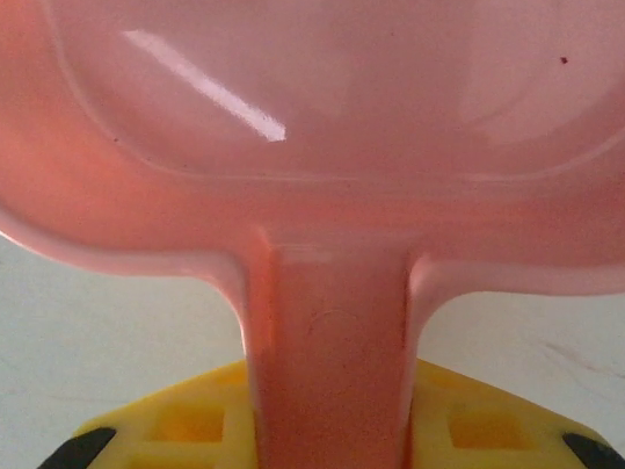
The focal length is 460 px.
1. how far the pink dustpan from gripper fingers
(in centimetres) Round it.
My estimate: 5 centimeters.
